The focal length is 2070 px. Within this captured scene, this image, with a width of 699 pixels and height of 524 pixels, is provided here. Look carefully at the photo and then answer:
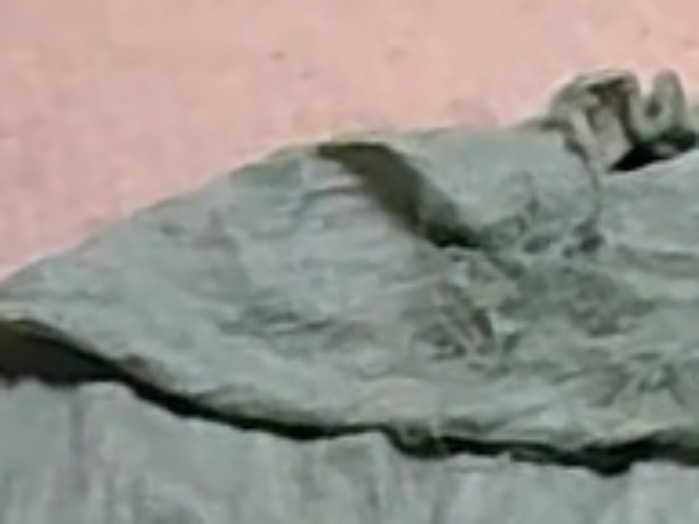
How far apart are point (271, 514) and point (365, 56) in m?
0.353

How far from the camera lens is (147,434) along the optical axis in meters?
1.088

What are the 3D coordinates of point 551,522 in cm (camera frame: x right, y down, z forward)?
(10.2, 13.2, 106.2)

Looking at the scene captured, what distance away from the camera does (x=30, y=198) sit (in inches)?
48.46

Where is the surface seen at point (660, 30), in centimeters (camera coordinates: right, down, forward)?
(19.7, -14.7, 135.0)

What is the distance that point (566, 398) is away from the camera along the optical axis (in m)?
1.102

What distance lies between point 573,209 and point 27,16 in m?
0.386

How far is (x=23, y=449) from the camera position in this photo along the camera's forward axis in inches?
42.12

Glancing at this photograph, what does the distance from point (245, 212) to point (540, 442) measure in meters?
0.219

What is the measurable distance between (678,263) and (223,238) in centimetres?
25.2

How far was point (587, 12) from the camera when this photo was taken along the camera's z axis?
53.24 inches

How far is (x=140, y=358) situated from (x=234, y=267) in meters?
0.081

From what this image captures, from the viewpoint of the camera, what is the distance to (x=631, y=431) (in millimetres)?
1090

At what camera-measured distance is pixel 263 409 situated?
1.106 meters

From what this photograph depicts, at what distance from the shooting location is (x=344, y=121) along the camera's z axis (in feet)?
4.141

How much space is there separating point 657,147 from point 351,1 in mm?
228

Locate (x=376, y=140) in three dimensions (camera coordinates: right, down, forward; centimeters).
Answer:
(1.5, -7.0, 119.4)

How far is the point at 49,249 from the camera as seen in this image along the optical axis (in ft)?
3.915
